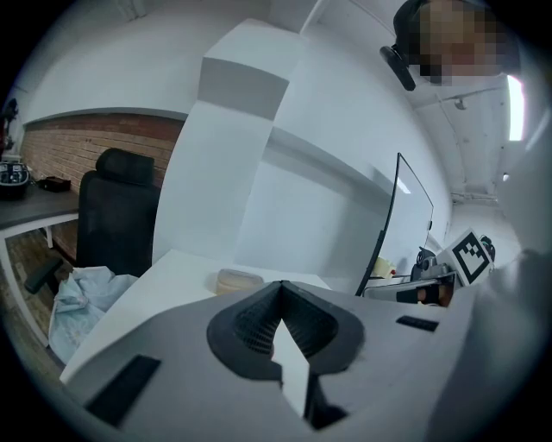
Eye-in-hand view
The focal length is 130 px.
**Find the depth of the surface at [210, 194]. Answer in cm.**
It's 52.4 cm away.

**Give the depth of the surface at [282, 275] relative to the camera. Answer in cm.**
The camera is 62.5 cm from the surface at [282, 275].

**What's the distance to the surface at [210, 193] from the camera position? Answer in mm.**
524 mm.

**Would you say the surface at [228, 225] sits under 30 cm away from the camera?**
no

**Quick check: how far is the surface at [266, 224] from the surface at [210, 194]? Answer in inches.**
14.9 in

